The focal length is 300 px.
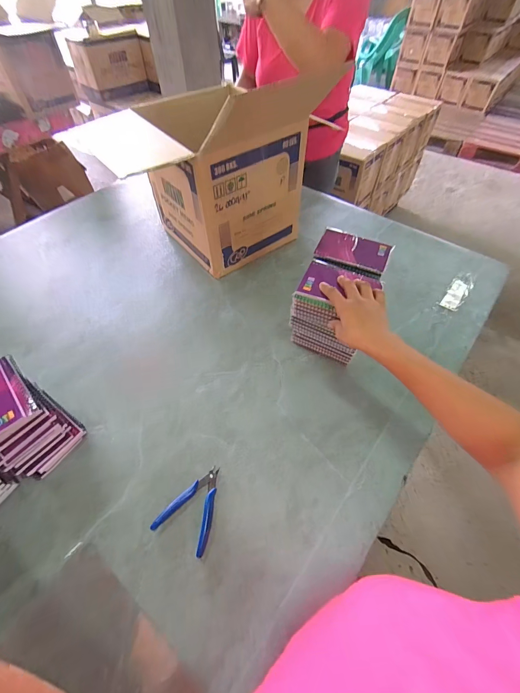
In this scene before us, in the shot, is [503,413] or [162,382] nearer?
[503,413]

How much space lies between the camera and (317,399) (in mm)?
567

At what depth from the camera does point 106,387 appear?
0.602 m

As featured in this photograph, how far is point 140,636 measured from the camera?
389 mm

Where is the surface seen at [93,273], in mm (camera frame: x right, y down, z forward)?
(-453, -198, 811)

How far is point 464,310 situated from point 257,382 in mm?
510

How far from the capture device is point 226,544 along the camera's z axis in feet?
1.464

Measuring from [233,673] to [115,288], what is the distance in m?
0.766

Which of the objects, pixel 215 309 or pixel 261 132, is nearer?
pixel 261 132

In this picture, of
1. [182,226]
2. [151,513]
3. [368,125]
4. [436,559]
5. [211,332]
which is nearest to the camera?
[151,513]

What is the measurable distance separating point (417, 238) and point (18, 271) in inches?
43.92

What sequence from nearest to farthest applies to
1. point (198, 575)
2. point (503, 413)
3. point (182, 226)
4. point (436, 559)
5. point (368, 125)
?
point (503, 413), point (198, 575), point (182, 226), point (436, 559), point (368, 125)

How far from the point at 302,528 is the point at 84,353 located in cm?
55.9

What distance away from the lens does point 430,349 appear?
62.9 centimetres

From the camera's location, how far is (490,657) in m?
0.172

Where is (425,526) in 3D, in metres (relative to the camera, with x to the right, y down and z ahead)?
(0.658, 0.715, 1.185)

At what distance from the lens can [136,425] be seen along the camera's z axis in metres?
0.551

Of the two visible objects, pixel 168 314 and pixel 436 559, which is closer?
pixel 168 314

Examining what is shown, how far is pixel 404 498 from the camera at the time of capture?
1244 mm

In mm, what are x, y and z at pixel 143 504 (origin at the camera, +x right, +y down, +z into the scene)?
(-187, 254, 478)

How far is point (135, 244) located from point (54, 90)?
160.4cm

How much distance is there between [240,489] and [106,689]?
0.884ft

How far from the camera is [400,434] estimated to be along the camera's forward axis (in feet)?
1.746
